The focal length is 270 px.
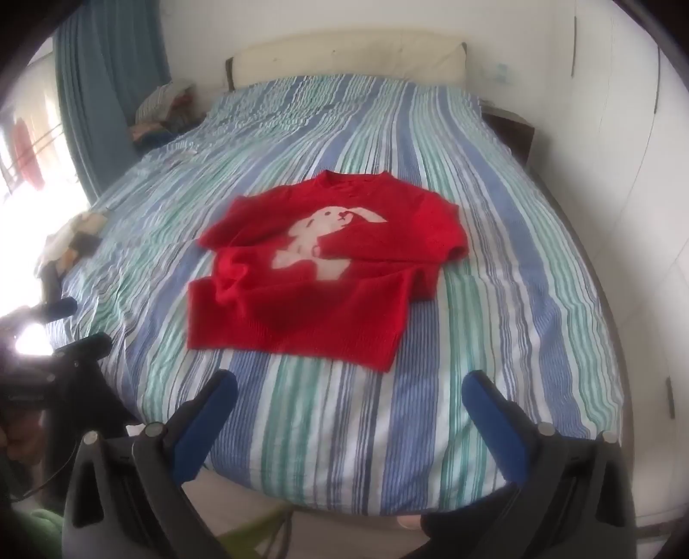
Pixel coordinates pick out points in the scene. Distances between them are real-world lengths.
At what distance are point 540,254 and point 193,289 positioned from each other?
55.3 centimetres

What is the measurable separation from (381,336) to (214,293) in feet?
0.76

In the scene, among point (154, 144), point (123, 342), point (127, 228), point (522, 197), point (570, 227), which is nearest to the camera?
point (123, 342)

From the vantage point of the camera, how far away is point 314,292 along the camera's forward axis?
32.4 centimetres

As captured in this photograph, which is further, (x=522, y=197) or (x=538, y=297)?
(x=522, y=197)

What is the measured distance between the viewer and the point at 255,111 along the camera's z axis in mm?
1223

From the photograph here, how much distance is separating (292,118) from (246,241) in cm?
98.6

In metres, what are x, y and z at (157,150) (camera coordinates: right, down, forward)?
(-1.054, -0.803, 1.021)

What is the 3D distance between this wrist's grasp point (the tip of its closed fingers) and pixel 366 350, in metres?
0.17

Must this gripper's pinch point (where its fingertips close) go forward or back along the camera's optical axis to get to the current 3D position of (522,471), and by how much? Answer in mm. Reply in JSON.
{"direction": "back", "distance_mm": 77}

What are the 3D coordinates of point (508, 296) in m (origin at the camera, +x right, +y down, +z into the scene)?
(0.230, 0.003, 0.328)

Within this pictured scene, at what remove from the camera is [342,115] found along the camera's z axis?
1.01 m

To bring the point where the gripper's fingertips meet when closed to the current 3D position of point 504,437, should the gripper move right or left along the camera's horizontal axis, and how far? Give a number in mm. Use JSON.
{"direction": "right", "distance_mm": 51}

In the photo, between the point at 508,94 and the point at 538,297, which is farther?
the point at 508,94

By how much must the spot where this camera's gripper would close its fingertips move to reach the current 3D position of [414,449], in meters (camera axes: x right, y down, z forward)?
(0.068, 0.123, 0.106)

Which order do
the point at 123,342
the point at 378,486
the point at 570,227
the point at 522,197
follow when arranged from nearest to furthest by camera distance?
1. the point at 378,486
2. the point at 123,342
3. the point at 522,197
4. the point at 570,227

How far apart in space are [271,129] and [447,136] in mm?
714

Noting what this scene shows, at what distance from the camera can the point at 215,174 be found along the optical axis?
66.6 centimetres

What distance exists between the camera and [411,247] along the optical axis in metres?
0.39

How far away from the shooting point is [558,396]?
0.741 ft

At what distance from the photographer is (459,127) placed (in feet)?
2.67

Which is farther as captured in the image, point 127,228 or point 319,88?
point 319,88

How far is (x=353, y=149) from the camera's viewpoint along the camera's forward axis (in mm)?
658

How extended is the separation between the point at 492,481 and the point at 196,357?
38.4 centimetres

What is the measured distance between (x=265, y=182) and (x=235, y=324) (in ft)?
1.32

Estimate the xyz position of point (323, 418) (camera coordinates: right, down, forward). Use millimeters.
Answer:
(-26, 132, 262)

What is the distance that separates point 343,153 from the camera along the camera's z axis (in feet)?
2.10
